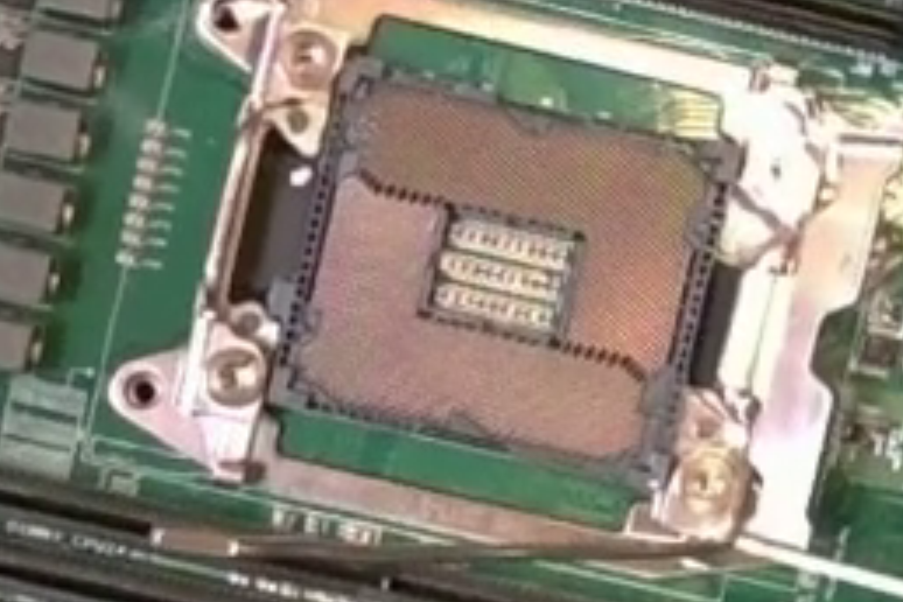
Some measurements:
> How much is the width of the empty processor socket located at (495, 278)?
Around 5.8 centimetres.
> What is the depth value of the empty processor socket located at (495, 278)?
Around 20.3 centimetres.
